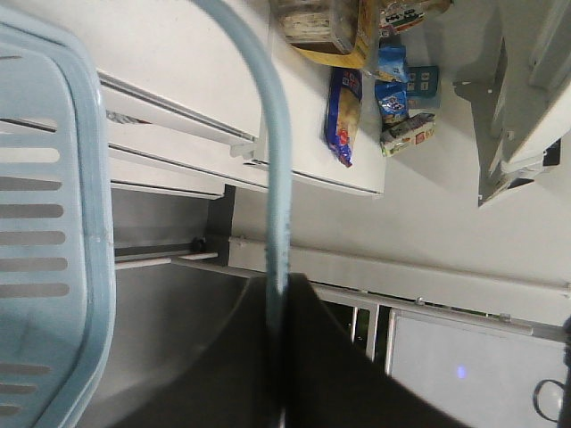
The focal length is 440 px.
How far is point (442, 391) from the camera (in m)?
1.101
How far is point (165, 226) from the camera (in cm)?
155.4
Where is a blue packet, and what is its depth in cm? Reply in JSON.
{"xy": [389, 93], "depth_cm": 110.5}
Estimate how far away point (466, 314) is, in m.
1.120
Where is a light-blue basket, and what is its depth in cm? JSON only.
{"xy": [56, 229], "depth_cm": 26.8}
